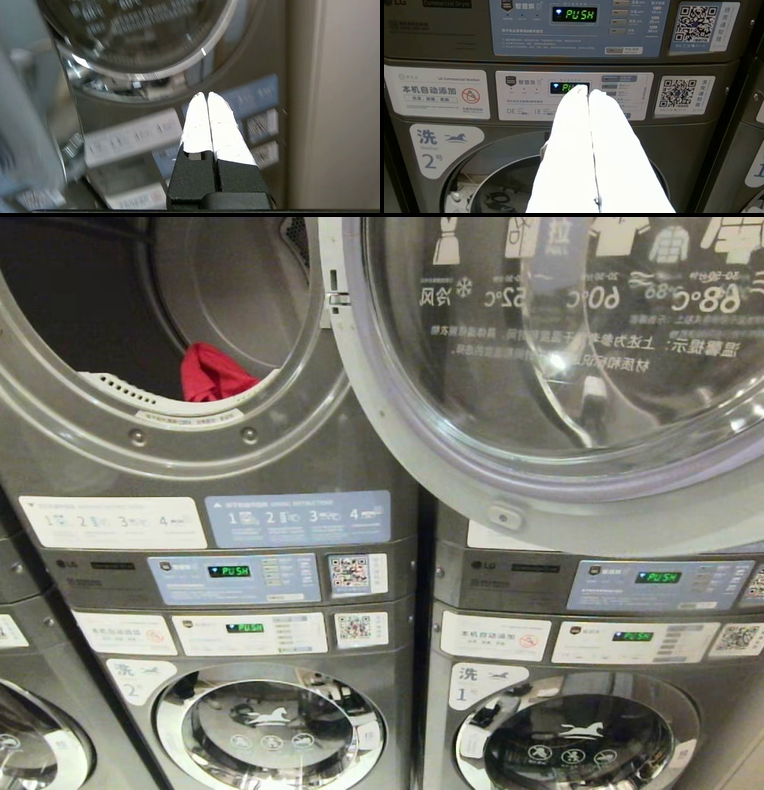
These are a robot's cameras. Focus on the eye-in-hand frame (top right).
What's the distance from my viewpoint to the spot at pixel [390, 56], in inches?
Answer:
The spot at pixel [390, 56] sits about 23 in away.
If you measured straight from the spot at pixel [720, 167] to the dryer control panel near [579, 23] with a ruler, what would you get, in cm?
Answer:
Estimated: 48 cm.
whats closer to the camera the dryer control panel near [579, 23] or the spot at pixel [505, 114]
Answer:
The dryer control panel near [579, 23] sits closer.
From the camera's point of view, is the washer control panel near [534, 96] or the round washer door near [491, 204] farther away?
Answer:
The round washer door is farther.
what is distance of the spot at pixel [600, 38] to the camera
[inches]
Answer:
Estimated at 23 in.
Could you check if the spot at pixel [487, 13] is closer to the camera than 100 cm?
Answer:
Yep.
